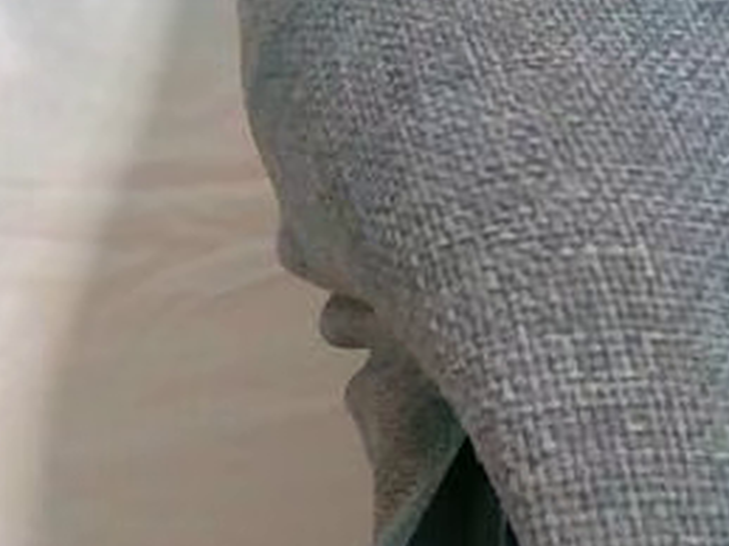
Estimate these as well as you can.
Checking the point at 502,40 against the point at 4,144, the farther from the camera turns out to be the point at 4,144.
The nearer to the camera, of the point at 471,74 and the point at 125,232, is the point at 471,74.
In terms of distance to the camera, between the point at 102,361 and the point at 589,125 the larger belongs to the point at 102,361.
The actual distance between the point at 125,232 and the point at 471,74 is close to 22.9cm.
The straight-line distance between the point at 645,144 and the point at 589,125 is 0.4cm.
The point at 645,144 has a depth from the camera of 7.5cm.
